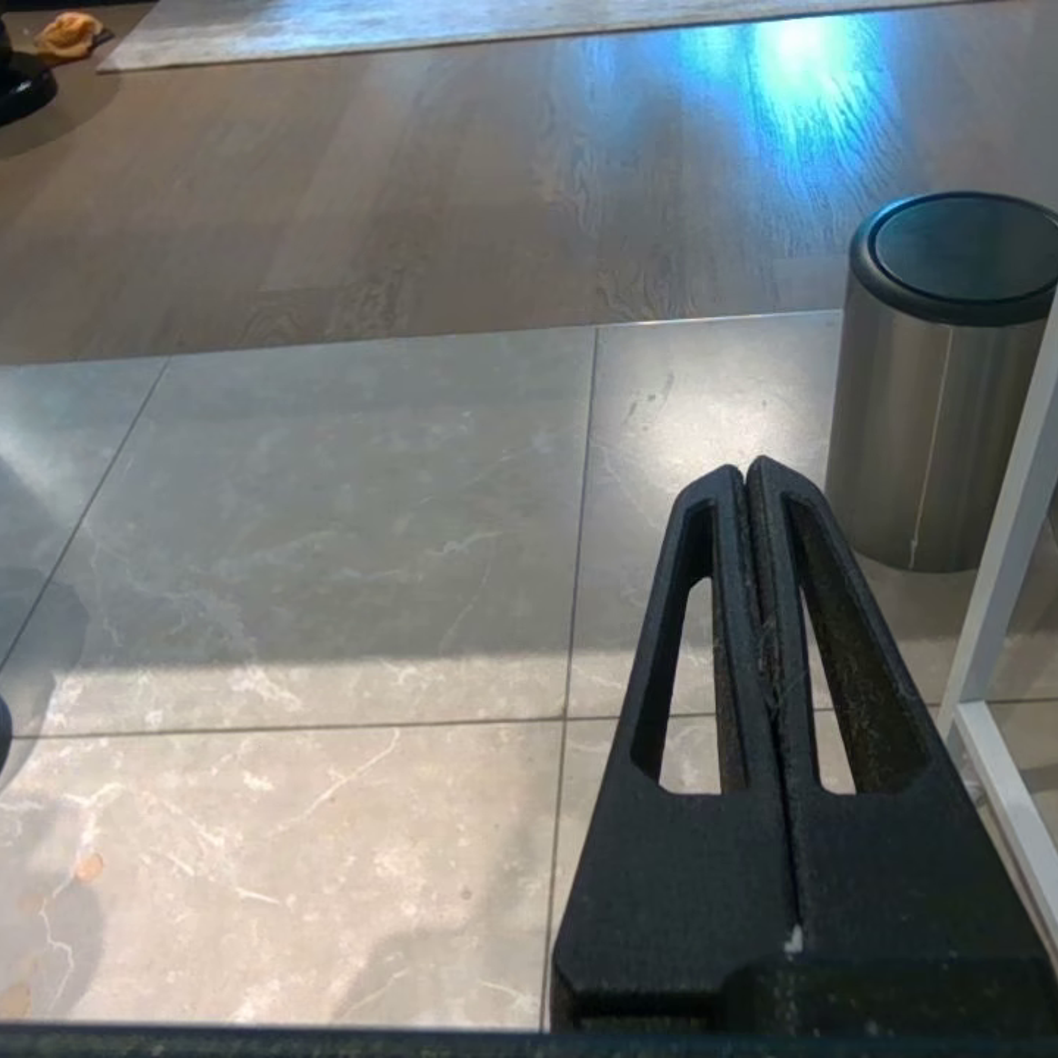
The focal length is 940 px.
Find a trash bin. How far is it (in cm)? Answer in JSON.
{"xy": [957, 254], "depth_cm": 78.9}
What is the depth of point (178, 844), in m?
0.81
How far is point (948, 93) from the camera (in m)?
1.60
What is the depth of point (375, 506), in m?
1.06
